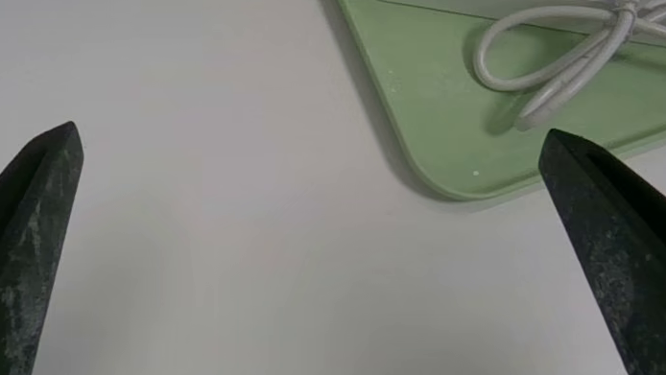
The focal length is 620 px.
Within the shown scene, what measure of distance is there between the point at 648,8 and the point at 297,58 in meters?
0.181

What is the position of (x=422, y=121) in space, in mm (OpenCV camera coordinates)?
(46, -35, 329)

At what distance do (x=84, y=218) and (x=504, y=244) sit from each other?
20.7 cm

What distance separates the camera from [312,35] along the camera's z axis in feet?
1.102

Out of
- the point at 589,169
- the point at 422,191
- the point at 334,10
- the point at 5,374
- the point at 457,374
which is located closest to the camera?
the point at 5,374

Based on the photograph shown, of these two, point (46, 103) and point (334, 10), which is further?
point (334, 10)

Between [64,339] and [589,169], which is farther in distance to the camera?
[64,339]

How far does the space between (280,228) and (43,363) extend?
0.125 m

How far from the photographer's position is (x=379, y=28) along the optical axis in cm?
34.0

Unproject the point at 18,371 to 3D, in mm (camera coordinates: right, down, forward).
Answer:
(-46, 27, 87)

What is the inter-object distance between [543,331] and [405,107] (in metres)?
0.128

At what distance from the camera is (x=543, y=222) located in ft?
1.073

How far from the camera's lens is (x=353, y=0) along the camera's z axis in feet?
1.126

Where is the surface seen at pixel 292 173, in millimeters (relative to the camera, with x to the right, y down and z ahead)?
(-21, -7, 312)

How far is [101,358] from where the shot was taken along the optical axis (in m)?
0.274

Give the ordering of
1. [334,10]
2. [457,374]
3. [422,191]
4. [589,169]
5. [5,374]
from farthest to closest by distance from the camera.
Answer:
1. [334,10]
2. [422,191]
3. [457,374]
4. [589,169]
5. [5,374]

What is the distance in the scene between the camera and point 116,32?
0.318m

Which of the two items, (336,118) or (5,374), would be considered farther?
(336,118)

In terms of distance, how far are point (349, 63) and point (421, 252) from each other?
0.350ft

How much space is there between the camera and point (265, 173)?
0.310 metres

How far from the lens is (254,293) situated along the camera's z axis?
0.293 metres

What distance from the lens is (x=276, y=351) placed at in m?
0.288

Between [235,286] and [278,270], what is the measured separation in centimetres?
2.2
